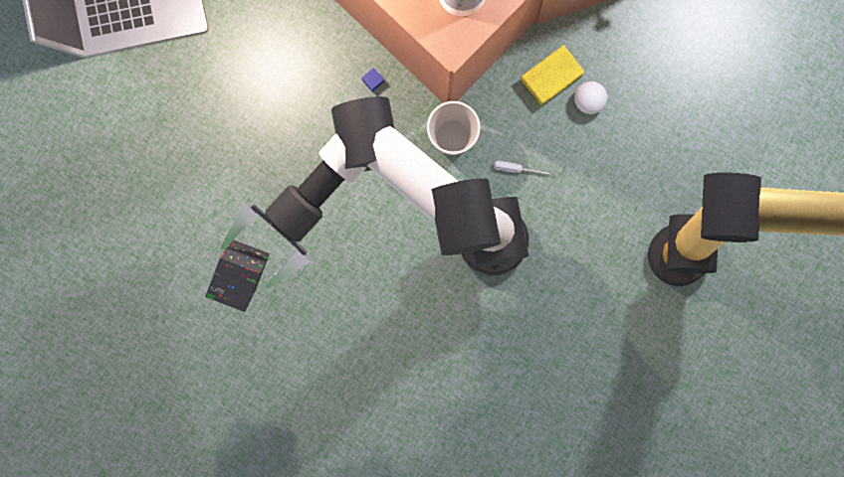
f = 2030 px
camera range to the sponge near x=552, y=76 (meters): 3.51
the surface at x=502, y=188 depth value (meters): 3.53
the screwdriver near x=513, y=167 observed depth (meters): 3.52
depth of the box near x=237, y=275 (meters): 3.11
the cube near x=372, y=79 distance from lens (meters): 3.52
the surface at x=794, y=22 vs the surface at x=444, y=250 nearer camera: surface at x=444, y=250
